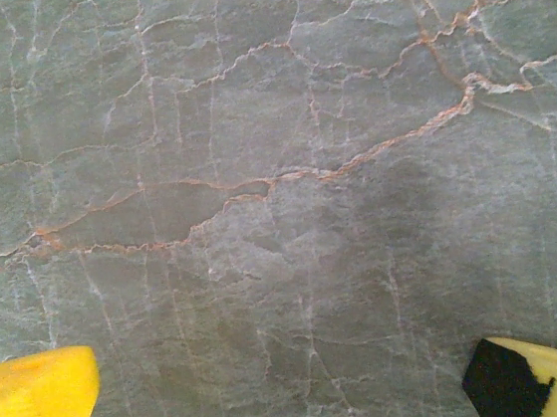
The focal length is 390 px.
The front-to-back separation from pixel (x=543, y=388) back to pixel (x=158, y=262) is 1.5 inches.
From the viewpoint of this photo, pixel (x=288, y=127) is 4.0 inches away.
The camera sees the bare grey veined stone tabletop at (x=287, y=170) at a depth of 4.0 inches.
